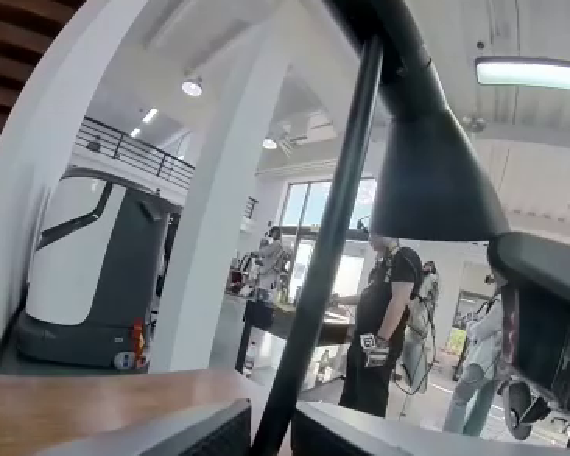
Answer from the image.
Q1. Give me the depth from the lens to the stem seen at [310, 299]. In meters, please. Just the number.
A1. 0.093

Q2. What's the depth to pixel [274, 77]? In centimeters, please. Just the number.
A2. 127.1

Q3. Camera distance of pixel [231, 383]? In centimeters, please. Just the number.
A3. 48.7

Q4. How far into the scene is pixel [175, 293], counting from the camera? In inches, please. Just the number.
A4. 37.1

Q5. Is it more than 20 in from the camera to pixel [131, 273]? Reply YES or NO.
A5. YES

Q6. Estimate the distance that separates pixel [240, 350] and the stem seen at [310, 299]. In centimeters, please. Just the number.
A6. 148.6

